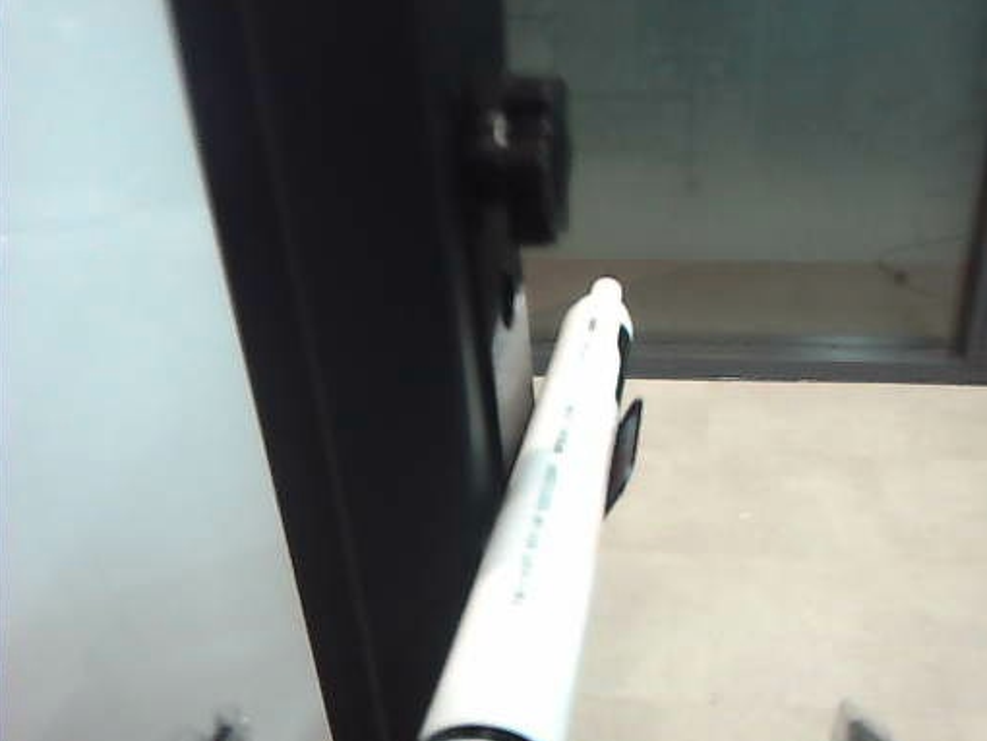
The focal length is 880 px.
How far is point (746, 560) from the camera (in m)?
1.37
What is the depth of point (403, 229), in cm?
10.5
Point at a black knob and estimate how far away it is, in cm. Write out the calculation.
Position in the image: (523, 132)
Endpoints: (524, 78), (524, 244)
Apparent span = 244 - 78 = 166 px
Actual span ≈ 2.1 cm
Distance = focal length * actual span / apparent span = 880 * 2.1 / 166 = 11.1 cm
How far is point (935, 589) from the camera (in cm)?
134.6
